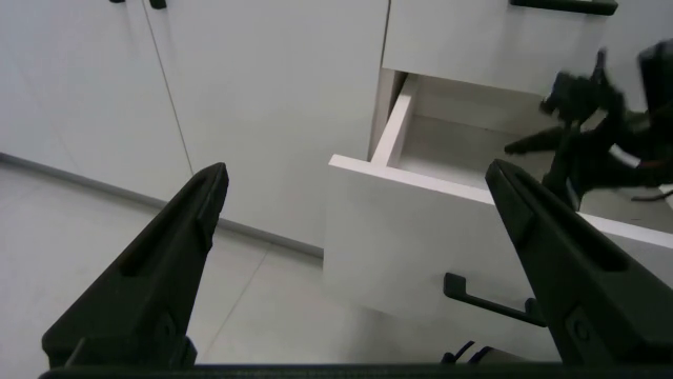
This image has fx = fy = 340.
Compute the depth of point (500, 94) in camera coordinates. Tell me briefly.
Answer:
In camera coordinates, point (500, 94) has a depth of 0.643 m.
Distance between point (190, 78) and point (500, 94) please
Tell me briefly.
Answer:
The distance separating point (190, 78) and point (500, 94) is roughly 0.559 m.
From point (78, 62), how far is point (67, 178)? Tell me briefly.
Answer:
The distance of point (78, 62) from point (67, 178) is about 0.478 m.
